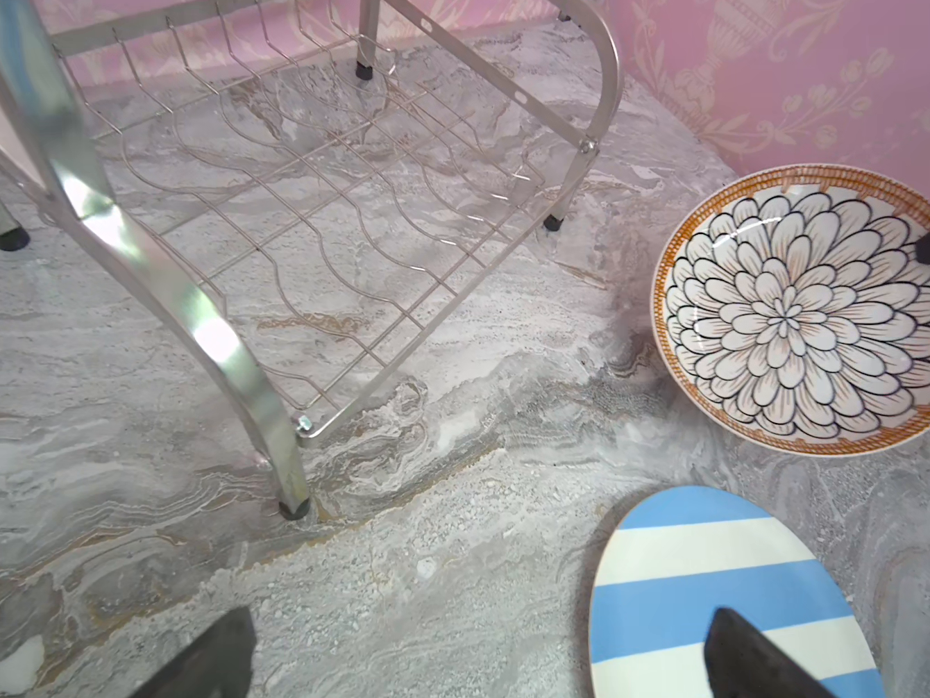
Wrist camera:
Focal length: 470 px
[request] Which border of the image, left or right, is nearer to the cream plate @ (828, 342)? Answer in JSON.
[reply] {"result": "right"}
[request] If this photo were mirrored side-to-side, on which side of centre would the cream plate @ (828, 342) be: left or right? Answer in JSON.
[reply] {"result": "left"}
